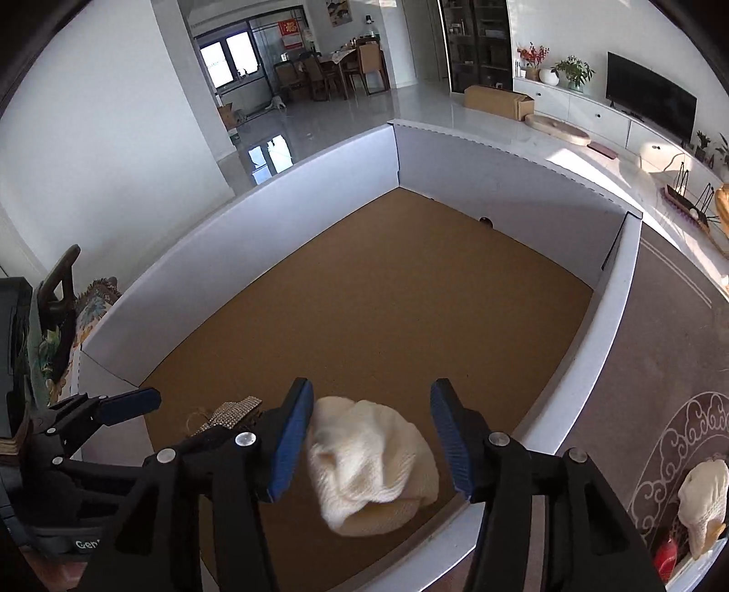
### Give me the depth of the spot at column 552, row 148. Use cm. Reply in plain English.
Looks like 143.8 centimeters.

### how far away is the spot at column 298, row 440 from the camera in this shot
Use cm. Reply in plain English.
The spot at column 298, row 440 sits about 9.1 centimeters away.

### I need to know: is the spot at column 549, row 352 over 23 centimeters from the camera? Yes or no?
no

